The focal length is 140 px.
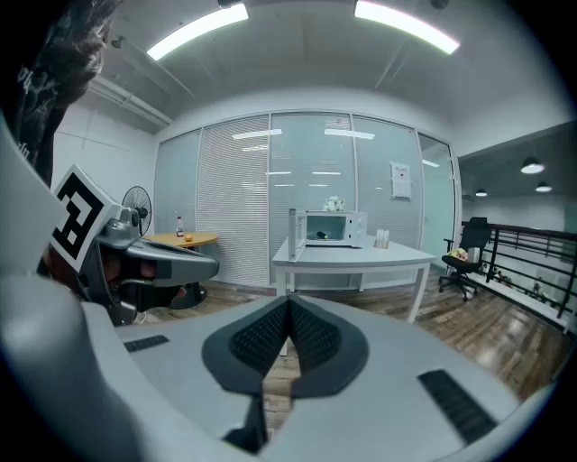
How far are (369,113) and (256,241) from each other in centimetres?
232.9

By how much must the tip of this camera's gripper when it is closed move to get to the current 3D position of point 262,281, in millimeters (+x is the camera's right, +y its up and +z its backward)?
(-347, -652, -1670)

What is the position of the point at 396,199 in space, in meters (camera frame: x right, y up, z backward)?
(1.391, 0.383, -1.477)

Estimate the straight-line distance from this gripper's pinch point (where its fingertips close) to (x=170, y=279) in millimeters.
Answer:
112

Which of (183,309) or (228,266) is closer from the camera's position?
(183,309)

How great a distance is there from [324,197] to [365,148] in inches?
33.52

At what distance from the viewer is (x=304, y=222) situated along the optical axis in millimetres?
888

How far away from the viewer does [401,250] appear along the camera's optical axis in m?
0.794

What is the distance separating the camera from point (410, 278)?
157.9 cm

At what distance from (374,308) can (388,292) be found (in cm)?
44.9

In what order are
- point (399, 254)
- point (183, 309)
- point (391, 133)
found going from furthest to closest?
point (391, 133), point (183, 309), point (399, 254)

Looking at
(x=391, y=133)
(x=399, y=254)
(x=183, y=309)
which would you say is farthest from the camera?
(x=391, y=133)

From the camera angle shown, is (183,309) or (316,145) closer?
(183,309)

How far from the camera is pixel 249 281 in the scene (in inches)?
70.77

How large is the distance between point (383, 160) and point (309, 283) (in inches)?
73.65

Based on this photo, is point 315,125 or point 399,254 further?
point 315,125

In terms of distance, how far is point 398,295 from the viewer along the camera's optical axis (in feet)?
4.522

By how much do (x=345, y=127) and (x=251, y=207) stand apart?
5.246ft

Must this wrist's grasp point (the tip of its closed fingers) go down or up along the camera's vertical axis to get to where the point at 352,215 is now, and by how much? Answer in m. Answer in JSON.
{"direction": "up", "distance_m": 0.152}

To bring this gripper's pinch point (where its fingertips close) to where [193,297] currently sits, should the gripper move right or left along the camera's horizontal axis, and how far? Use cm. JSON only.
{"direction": "left", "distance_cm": 110.1}

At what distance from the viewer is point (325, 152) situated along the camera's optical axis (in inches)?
59.25

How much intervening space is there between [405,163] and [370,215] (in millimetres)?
908

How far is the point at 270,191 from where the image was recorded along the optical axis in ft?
5.343

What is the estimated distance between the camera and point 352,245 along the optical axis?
2.981 ft

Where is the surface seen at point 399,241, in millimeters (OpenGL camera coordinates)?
(1495, -160, -1535)

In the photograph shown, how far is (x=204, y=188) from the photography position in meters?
1.713

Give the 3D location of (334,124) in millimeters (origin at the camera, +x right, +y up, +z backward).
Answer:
(579, 1337, -1446)
